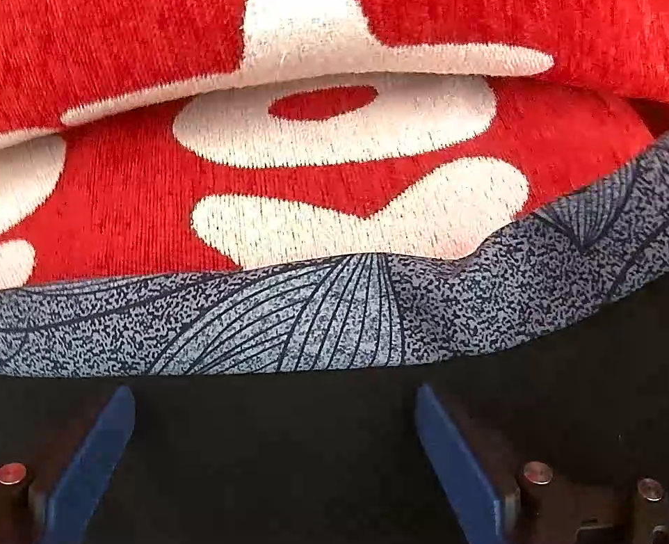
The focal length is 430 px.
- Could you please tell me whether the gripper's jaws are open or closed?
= The gripper's jaws are open, with a gap between them.
- Need depth of the point at column 384, row 242 from the camera. Answer in cm.
= 14.6
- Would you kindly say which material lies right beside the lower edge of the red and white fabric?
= A grey-blue patterned strip of fabric lies right beside the lower edge of the red and white fabric.
- how far is the grey-blue patterned waistband at column 199, row 324 from the spot at column 268, row 491 in real life
Answer in cm.
= 5.3
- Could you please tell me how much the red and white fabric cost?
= The photo can't show its price.
